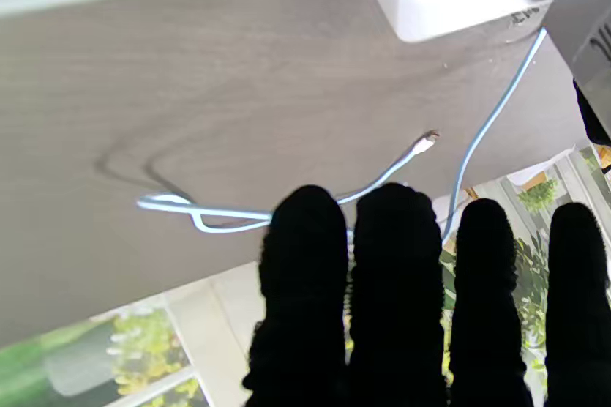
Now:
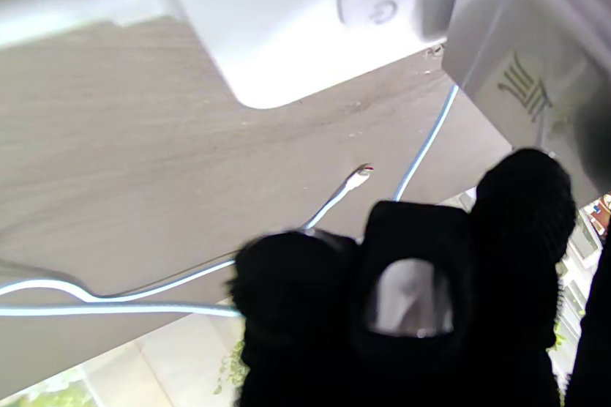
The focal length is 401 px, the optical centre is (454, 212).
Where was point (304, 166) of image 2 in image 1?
[387, 123]
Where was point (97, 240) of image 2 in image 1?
[224, 167]
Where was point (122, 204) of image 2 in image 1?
[251, 136]
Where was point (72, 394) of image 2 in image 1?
[155, 318]
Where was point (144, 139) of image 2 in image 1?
[286, 77]
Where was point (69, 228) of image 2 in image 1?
[210, 151]
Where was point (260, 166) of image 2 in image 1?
[355, 117]
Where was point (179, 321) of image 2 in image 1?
[245, 267]
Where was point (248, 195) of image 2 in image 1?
[337, 145]
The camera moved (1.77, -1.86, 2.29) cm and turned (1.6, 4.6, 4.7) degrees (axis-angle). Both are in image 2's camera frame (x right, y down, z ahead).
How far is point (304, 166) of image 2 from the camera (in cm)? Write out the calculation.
In image 1: (387, 123)
Lens distortion: small
Corrected for the turn = (387, 123) rotated by (-1.6, -4.6, -4.7) degrees = (347, 140)
Shift in x = 347 - 304 = 43 px
Pixels from centre = 347 - 454 = -107 px
Depth = (focal length * move right - pixels from centre * move ahead) / shift = (401 * 1.77 - (-107) * 2.29) / 43 = (709.77 - (-245.03)) / 43 = 954.8 / 43 = 22.2 cm
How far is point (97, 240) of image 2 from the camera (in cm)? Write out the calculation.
In image 1: (224, 167)
Lens distortion: small
Corrected for the turn = (224, 167) rotated by (-1.6, -4.6, -4.7) degrees = (177, 198)
Shift in x = 177 - 97 = 80 px
Pixels from centre = 177 - 454 = -277 px
Depth = (focal length * move right - pixels from centre * move ahead) / shift = (401 * 1.77 - (-277) * 2.29) / 80 = (709.77 - (-634.33)) / 80 = 1344.1 / 80 = 16.8 cm
